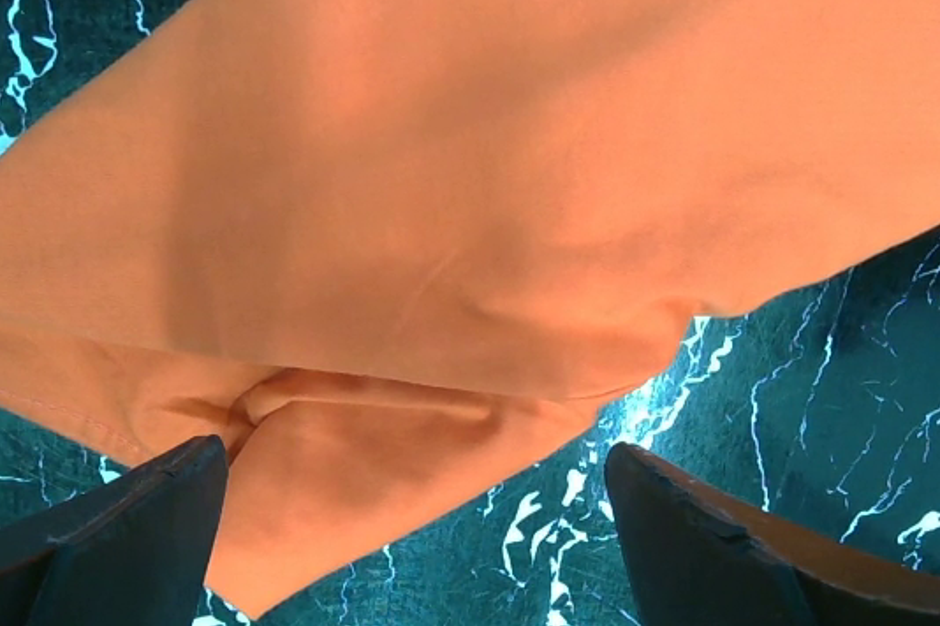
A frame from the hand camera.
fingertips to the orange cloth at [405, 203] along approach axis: 5 centimetres.
